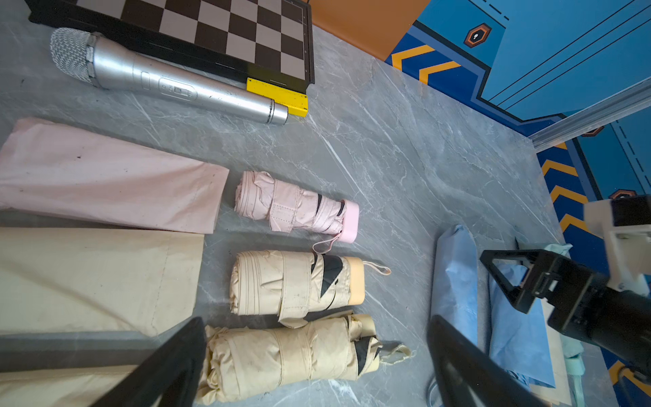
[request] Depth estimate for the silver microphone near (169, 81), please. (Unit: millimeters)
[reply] 252 millimetres.
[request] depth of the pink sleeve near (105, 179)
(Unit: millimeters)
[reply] 216 millimetres.
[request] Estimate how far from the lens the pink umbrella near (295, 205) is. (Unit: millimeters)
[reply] 263 millimetres.
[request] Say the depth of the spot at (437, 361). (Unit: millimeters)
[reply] 88 millimetres.
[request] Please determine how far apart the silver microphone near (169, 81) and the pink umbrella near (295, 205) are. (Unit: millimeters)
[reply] 189 millimetres.
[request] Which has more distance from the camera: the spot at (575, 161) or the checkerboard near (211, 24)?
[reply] The spot at (575, 161).
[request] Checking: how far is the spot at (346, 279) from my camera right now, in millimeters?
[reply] 266 millimetres.
